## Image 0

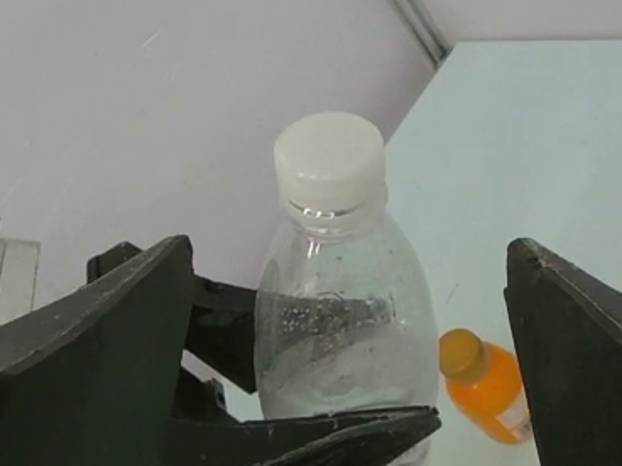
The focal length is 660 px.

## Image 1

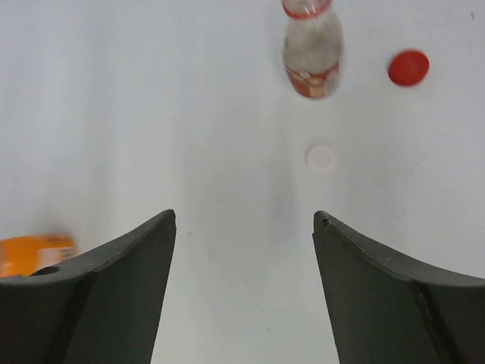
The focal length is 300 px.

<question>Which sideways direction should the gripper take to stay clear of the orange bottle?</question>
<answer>right</answer>
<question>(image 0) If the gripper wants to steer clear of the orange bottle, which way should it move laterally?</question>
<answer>left</answer>
